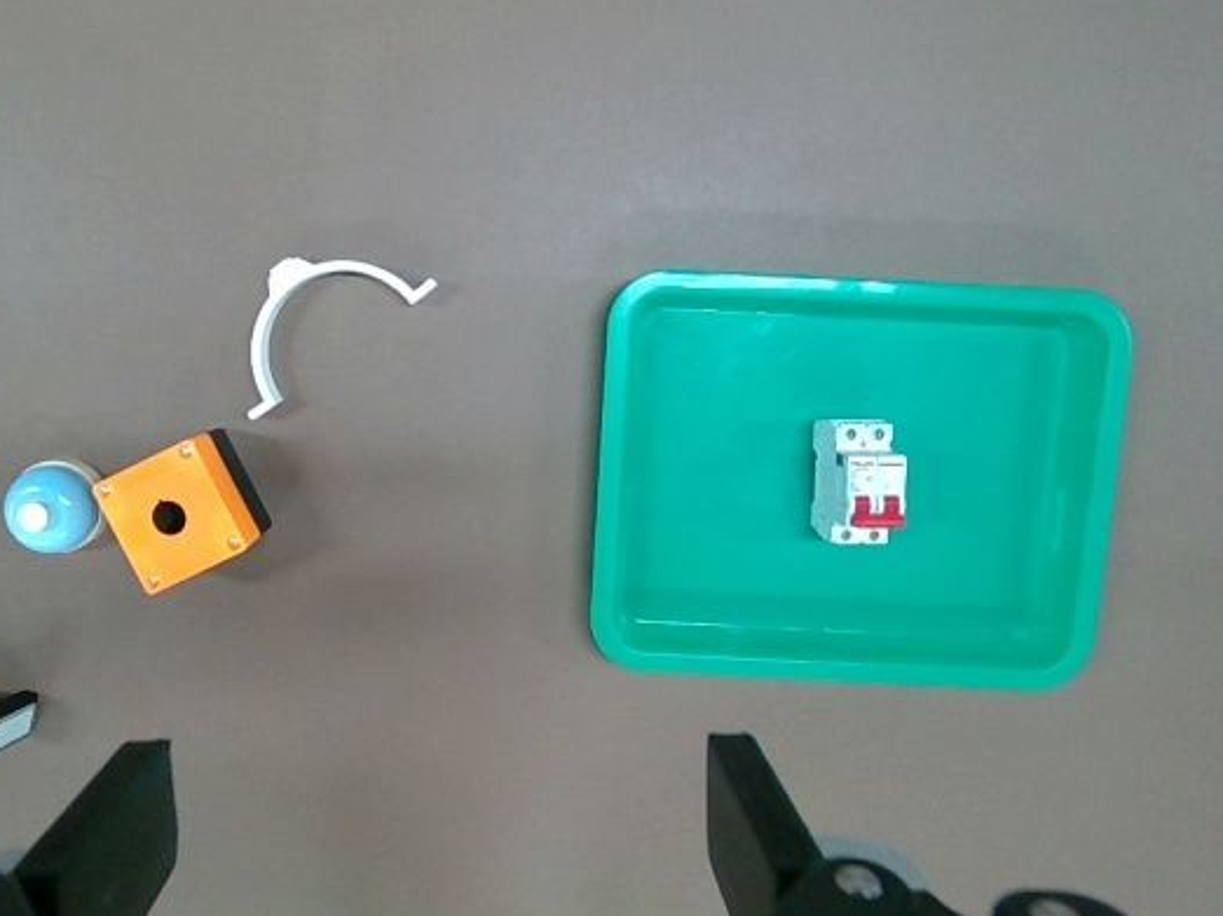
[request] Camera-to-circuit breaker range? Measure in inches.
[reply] About 21.3 in
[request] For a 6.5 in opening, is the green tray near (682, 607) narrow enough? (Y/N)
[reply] N
